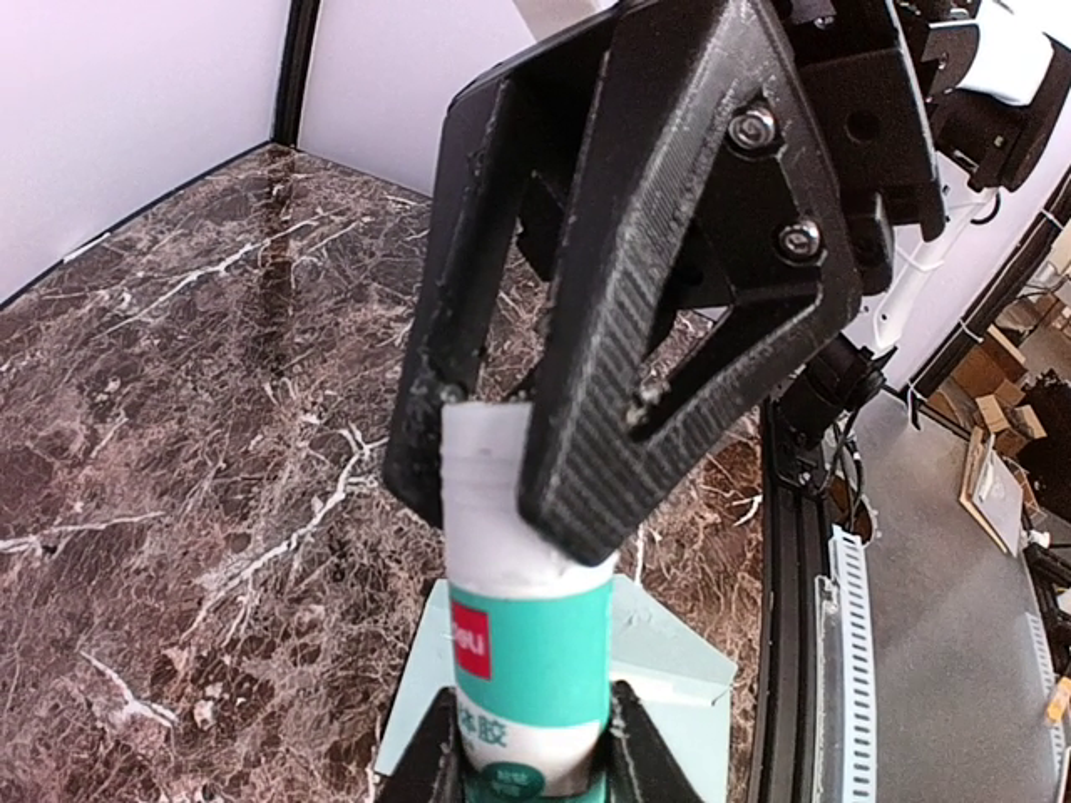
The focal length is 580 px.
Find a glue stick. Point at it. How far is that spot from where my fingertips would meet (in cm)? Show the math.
Where the fingertips would meet: at (535, 708), depth ≈ 9.2 cm
Glue stick: at (529, 609), depth ≈ 6.8 cm
Forward = object depth - fingertip depth = 6.8 - 9.2 = -2.4 cm
Right of the fingertips ≈ -0.1 cm
Down from the fingertips ≈ -2.8 cm
Distance = √(forward² + right² + down²) = √((-2.4)² + (-0.1)² + (-2.8)²) = 3.7 cm
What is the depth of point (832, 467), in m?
0.534
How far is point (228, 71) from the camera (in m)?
0.568
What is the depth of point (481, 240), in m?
0.089
